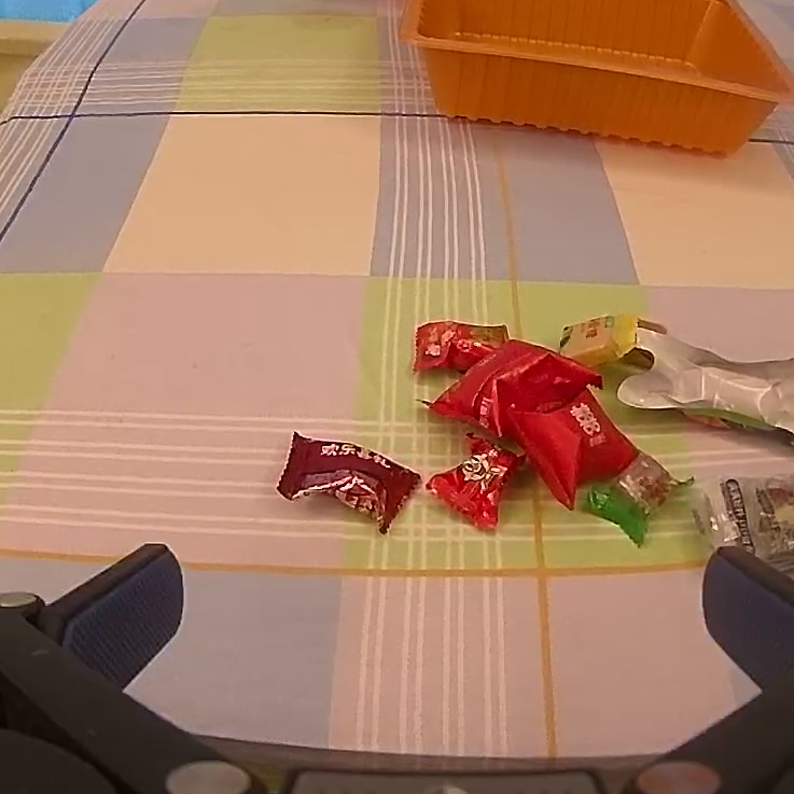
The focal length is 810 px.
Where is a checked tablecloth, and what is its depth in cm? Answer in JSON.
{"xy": [249, 213], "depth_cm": 44.5}
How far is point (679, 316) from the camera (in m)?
0.414
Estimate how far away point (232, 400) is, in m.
0.349
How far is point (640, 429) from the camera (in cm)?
35.5
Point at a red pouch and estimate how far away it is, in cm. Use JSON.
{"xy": [553, 418], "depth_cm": 31.3}
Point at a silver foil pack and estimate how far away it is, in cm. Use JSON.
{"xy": [736, 389], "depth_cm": 35.0}
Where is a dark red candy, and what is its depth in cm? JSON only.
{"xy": [346, 479], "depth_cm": 30.4}
